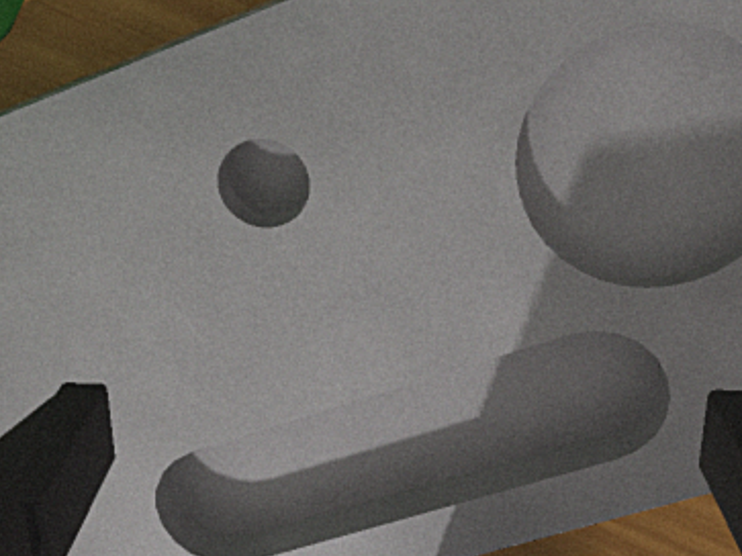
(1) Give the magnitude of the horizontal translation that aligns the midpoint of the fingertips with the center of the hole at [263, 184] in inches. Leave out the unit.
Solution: 1.3
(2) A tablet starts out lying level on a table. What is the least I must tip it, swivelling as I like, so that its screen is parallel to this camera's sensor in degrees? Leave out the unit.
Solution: 25
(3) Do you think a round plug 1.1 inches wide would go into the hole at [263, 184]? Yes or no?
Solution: No.
